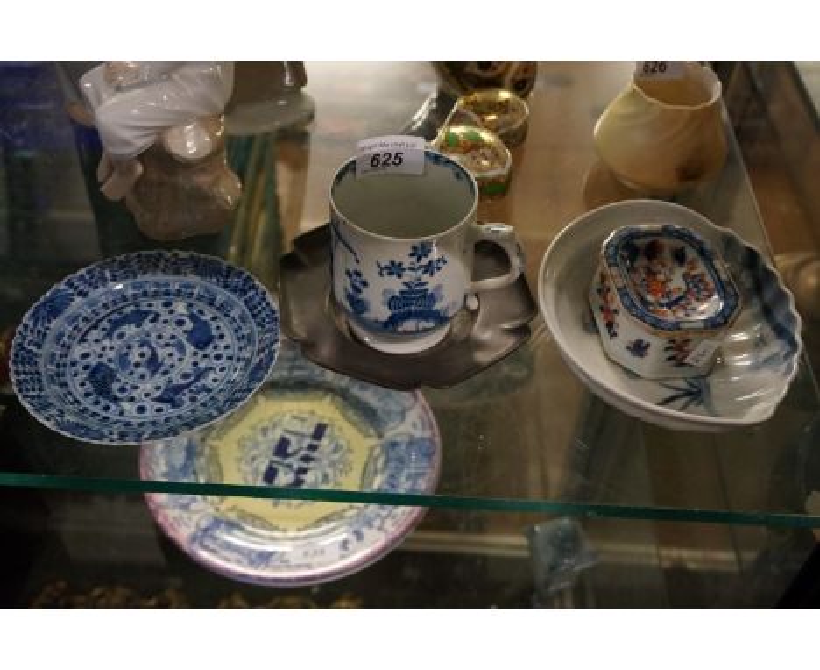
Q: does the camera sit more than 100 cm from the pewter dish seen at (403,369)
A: No.
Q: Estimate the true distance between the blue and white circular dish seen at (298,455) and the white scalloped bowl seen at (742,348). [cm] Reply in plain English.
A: Best guess: 22.0 cm.
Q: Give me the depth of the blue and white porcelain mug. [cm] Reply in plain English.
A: About 57.3 cm.
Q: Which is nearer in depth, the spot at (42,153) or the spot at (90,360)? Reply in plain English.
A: The spot at (90,360), by the look of it.
